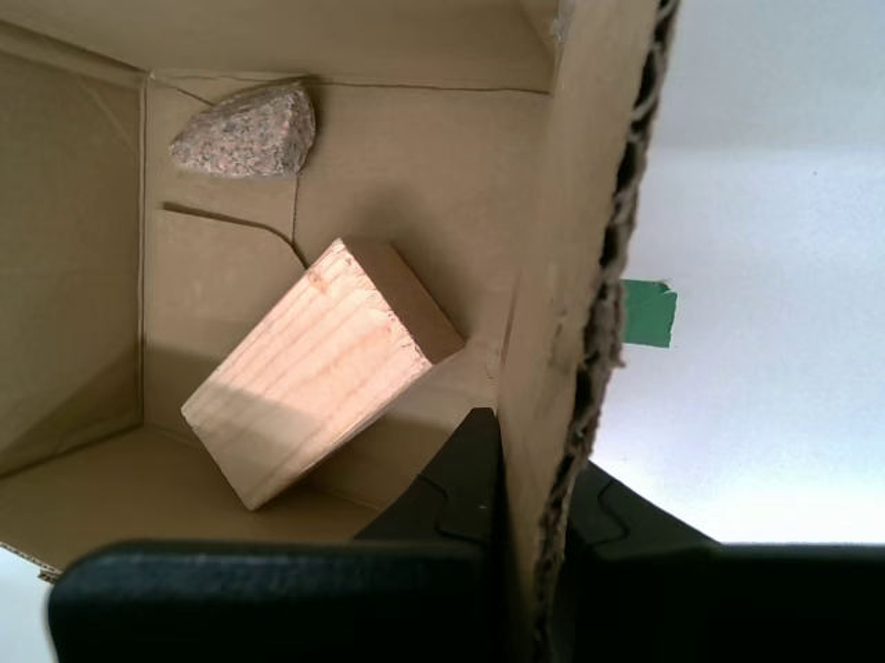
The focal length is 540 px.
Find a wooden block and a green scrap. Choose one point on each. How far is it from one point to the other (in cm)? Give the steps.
Wooden block: at (357, 330), depth ≈ 20.9 cm
Green scrap: at (650, 297), depth ≈ 21.3 cm
Difference across the image ≈ 11.6 cm
Depth difference = 21.3 − 20.9 = 0.4 cm
Straight-line distance = √(difference across the image² + depth difference²) = √(11.6² + 0.4²) = 11.6 cm
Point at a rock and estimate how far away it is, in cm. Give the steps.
Position in the image: (256, 134)
Edges: (170, 152), (314, 123)
Apparent span = √((314 − 170)² + (152 − 123)²) = 147 px
Real span ≈ 6.7 cm
Distance = focal length × real span ÷ apparent span = 540 × 6.7 ÷ 147 = 24.6 cm
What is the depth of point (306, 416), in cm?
22.7
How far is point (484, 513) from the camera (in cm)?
6.5
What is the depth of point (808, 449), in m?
0.20
